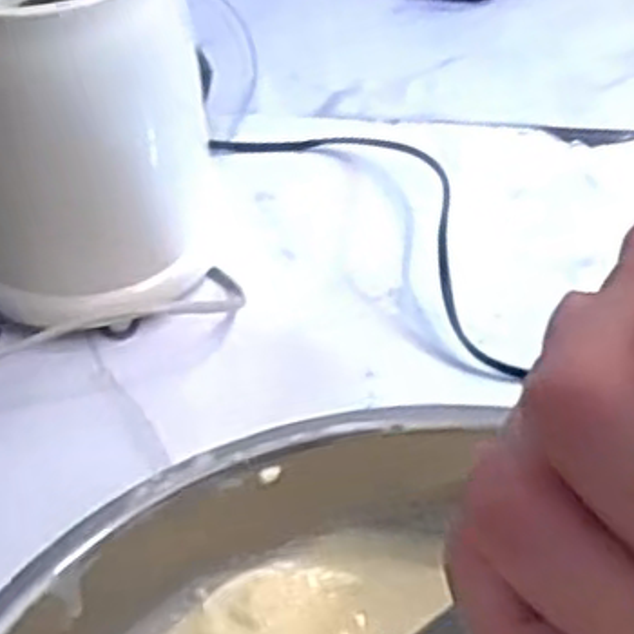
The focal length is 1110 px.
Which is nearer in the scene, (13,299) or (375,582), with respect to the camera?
(375,582)

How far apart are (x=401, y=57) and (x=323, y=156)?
0.394ft

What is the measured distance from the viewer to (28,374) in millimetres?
513

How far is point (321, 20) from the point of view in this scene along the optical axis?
2.391ft

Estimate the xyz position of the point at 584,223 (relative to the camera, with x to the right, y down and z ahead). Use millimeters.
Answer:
(141, -49, 593)

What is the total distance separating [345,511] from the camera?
35.7 centimetres

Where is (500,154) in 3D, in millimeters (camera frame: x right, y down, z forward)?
(104, -92, 633)

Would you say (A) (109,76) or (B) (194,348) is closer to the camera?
(A) (109,76)

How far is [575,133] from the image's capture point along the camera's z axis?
25.32 inches

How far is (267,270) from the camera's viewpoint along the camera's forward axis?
56.7 cm

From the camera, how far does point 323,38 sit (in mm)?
713

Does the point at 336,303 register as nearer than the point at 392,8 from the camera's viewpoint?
Yes

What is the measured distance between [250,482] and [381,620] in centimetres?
6.7

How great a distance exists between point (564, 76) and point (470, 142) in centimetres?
9.0

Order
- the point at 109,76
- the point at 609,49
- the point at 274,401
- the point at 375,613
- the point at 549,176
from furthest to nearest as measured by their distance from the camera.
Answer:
the point at 609,49 > the point at 549,176 > the point at 274,401 > the point at 109,76 > the point at 375,613

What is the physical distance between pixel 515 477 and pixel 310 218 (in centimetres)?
44.3

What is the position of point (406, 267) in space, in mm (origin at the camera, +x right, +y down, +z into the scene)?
(45, -25, 561)

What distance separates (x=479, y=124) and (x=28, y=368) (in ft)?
0.98

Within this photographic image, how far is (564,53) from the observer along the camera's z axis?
0.70 m

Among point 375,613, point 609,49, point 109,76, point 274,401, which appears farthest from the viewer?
point 609,49

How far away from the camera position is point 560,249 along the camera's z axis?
579 millimetres

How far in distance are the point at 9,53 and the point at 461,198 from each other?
0.27 m

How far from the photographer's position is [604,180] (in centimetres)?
61.8
